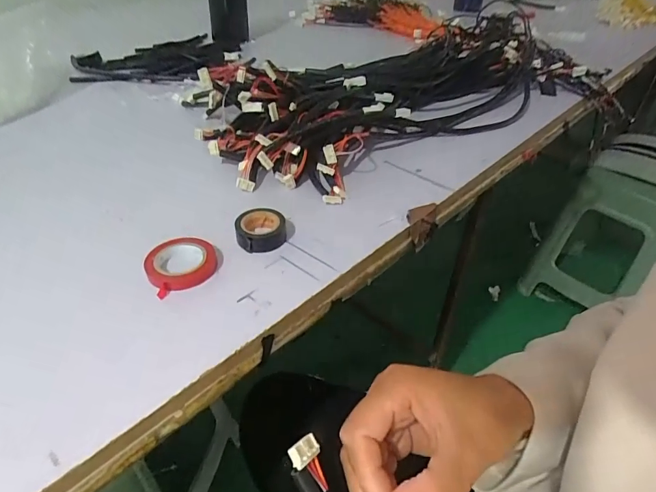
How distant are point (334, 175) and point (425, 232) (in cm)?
11.7

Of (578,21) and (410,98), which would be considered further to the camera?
(578,21)

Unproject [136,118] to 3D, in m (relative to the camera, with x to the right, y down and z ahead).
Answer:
(-0.298, -0.199, 0.658)

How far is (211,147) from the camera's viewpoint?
50.5cm

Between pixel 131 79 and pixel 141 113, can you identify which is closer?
pixel 141 113

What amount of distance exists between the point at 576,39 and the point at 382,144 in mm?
798

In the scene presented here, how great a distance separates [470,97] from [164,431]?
0.622 meters

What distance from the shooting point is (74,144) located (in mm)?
591

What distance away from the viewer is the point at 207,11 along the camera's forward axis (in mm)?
933

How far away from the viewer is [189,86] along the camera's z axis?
696mm

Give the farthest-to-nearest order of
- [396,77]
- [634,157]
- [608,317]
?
[634,157], [396,77], [608,317]

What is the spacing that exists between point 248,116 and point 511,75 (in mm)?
445

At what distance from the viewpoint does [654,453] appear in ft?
0.691

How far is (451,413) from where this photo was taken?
22.7 cm

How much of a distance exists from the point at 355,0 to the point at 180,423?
951mm

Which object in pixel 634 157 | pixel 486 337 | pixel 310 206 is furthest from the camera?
pixel 486 337

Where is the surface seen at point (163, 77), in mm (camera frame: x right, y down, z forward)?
(-293, -301, 755)

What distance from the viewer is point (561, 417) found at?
278mm

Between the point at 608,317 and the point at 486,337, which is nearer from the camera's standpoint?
the point at 608,317

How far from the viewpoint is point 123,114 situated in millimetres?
661

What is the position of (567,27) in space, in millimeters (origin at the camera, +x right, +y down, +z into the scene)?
(597, -543, 1063)

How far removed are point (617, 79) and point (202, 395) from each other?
902mm

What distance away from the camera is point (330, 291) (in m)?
0.371
